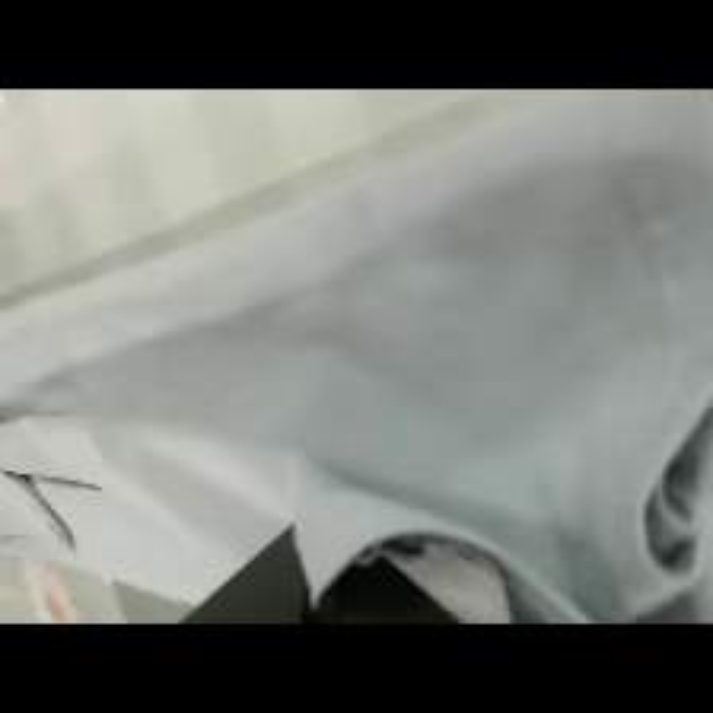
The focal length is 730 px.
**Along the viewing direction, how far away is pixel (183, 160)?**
0.297 m

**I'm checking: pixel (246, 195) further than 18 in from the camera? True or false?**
False

